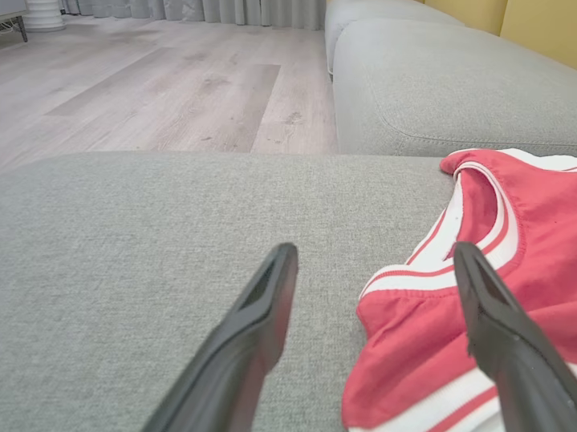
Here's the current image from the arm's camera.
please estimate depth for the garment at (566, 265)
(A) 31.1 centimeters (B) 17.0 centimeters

B

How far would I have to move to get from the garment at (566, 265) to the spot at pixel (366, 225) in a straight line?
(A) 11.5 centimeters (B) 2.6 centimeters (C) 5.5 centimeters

A

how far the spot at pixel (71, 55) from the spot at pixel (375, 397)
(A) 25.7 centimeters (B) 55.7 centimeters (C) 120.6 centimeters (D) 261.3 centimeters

D

